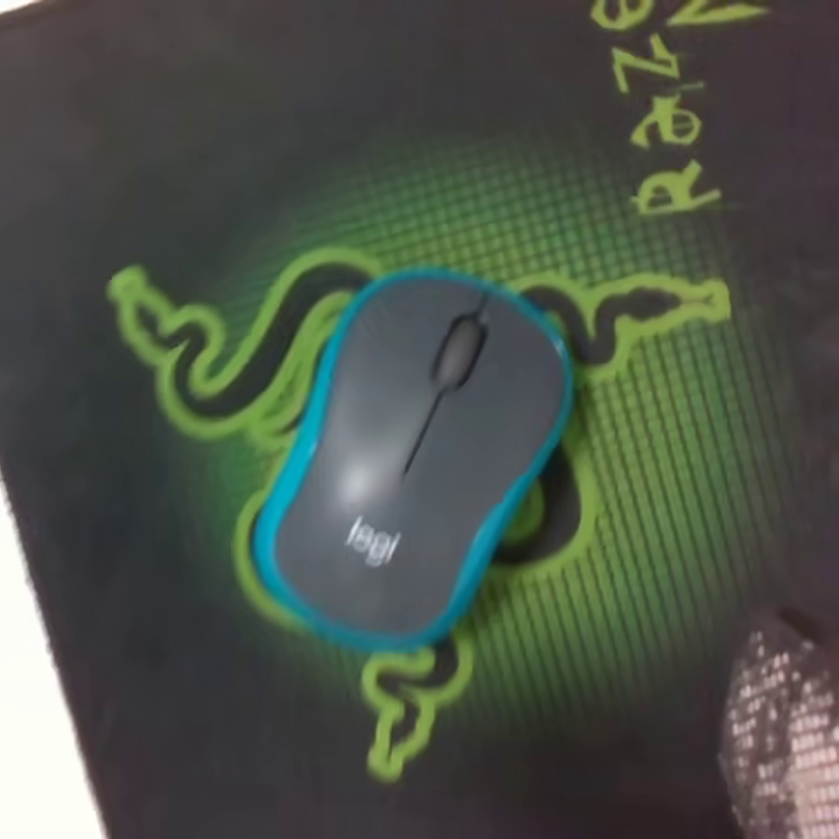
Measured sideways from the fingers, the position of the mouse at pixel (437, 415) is 3.2 centimeters right.
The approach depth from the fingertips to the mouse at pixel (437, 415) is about 12.0 centimeters.
